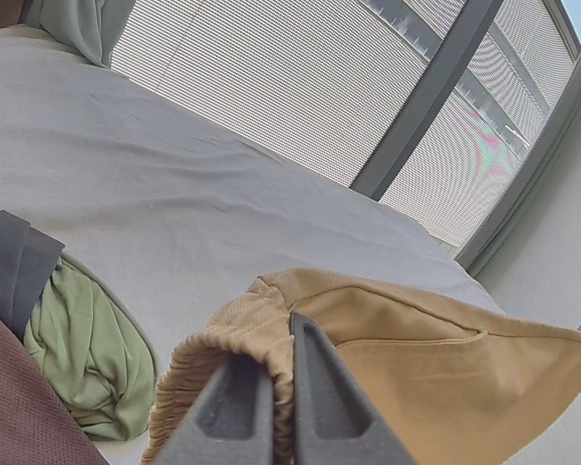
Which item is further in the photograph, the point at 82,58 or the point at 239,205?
the point at 82,58

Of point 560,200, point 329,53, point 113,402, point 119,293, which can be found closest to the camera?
point 113,402

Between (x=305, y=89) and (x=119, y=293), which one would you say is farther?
(x=305, y=89)

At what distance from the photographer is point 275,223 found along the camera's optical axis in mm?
656

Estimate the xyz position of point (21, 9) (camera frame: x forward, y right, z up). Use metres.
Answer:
(0.593, -0.843, 0.636)

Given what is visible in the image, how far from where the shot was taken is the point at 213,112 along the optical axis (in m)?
1.118

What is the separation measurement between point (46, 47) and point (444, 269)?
1.492m

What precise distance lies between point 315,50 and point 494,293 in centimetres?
184.2

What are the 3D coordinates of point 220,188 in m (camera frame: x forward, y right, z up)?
(0.633, -0.146, 0.089)

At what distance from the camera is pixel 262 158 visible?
999mm

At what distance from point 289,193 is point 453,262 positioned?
923 mm

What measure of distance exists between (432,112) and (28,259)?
154.5 cm

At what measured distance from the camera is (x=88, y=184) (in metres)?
0.372

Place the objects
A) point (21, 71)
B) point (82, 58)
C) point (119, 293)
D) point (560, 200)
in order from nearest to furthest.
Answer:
point (119, 293), point (21, 71), point (82, 58), point (560, 200)

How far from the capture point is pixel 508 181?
1.770m

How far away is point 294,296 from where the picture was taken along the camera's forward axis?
9.8 cm

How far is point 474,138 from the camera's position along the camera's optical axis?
5.079 ft

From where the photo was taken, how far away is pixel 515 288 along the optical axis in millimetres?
1763

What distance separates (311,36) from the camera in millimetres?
1061

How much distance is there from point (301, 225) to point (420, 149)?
1039 mm

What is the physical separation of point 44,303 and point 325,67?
1.258 metres

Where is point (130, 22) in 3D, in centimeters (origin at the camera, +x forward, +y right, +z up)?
(80.6, -54.5, 67.9)

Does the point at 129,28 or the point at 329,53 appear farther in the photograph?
the point at 329,53
